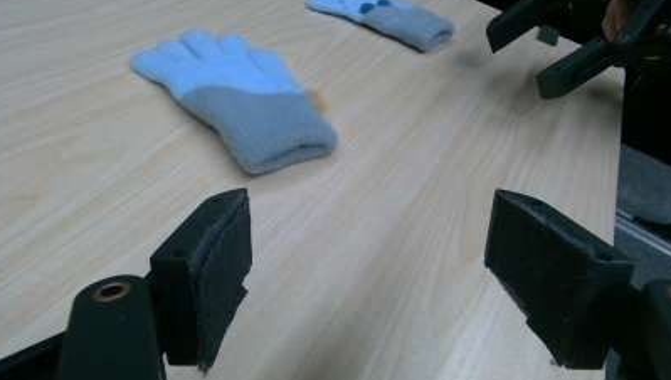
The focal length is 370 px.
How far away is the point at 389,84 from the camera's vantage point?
265 millimetres

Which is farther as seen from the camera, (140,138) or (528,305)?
(140,138)

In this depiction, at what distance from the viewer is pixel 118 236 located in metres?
0.150

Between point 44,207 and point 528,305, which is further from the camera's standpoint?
point 44,207

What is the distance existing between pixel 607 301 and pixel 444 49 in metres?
0.294

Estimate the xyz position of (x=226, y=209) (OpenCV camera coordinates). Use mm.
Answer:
(-25, 4, 84)

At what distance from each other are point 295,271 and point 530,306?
0.310 ft

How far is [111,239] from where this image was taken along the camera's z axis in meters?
0.149

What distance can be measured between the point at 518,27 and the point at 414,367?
10.06 inches

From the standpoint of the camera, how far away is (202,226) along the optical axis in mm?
76

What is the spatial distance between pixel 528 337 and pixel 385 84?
0.183 m

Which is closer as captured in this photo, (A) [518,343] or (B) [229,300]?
(B) [229,300]

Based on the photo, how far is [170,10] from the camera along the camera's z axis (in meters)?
0.276

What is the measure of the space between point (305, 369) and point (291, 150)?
10.3cm

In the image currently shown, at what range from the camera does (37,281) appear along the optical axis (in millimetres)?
133

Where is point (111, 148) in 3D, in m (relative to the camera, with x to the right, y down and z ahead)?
(-0.110, -0.020, 0.179)

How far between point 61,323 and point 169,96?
0.132m

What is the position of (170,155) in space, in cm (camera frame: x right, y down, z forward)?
(-8.3, -1.7, 18.4)

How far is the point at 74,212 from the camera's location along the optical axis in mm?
154

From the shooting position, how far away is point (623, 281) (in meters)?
0.067

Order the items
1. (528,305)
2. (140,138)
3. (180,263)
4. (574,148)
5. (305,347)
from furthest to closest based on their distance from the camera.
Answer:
(574,148), (140,138), (305,347), (528,305), (180,263)

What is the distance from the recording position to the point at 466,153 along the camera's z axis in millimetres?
229

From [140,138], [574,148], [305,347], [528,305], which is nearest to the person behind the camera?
[528,305]
